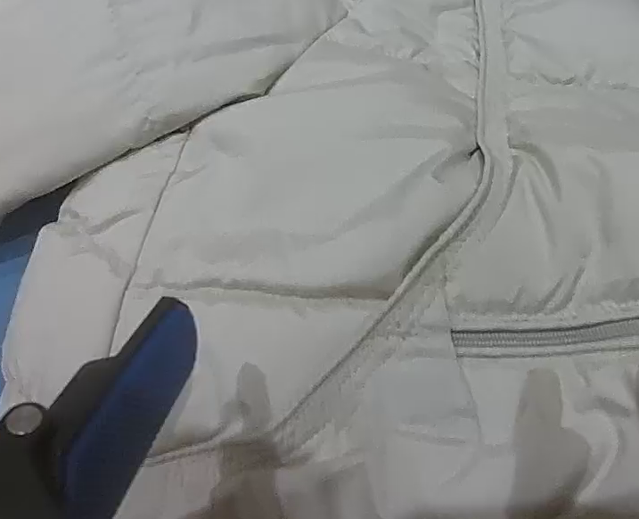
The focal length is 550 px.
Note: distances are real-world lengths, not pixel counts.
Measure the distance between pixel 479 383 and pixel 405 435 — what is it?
26 mm

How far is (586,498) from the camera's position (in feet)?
0.408

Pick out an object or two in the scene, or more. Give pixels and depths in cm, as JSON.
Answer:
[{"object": "pale beige puffer jacket", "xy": [430, 122], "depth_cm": 18.1}, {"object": "pocket zipper", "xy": [634, 323], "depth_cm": 13.9}]

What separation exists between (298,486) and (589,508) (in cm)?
7.7

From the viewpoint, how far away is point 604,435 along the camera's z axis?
129 mm

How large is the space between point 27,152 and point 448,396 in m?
0.176

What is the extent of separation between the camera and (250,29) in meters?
0.204

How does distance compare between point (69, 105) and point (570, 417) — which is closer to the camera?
point (570, 417)

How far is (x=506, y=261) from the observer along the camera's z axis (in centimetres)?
15.6

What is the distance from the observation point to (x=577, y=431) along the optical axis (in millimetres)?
132

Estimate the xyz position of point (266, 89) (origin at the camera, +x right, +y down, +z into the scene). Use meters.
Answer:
(-0.021, -0.062, 0.197)

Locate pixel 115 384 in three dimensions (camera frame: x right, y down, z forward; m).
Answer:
(-0.036, 0.023, 0.089)

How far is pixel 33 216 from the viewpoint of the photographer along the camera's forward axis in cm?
22.1

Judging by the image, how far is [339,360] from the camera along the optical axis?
153mm

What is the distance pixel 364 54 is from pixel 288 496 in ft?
0.523

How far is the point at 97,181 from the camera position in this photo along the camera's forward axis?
0.636 ft

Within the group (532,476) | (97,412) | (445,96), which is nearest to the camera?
(97,412)

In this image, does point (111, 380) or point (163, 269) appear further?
point (163, 269)
